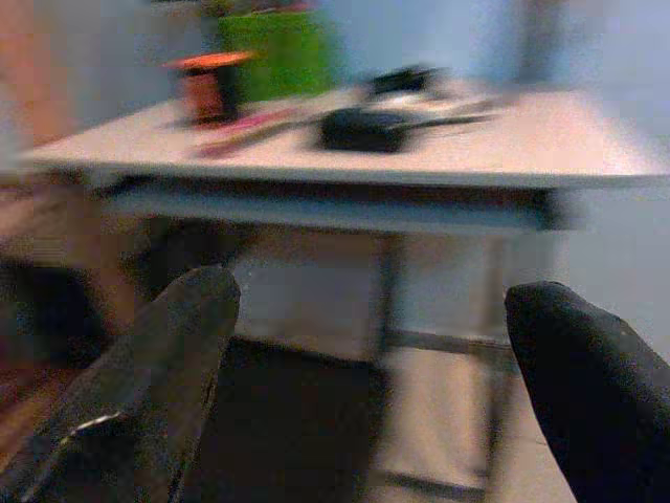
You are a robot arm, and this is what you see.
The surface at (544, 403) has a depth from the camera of 85 mm.
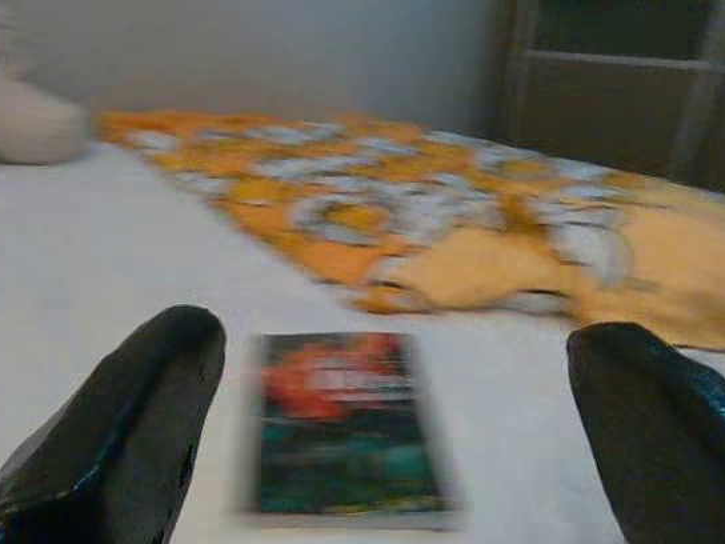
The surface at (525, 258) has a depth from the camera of 609 mm.
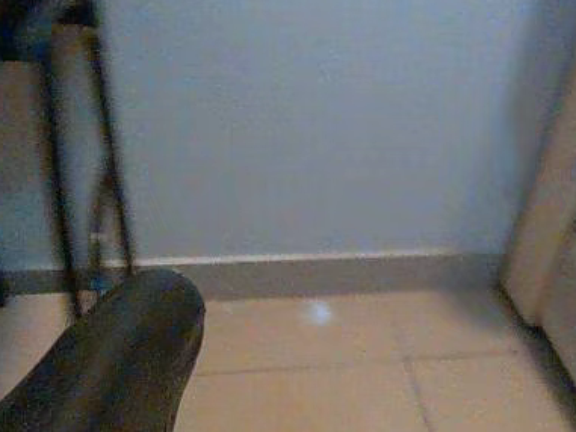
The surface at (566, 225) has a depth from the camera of 997 mm.
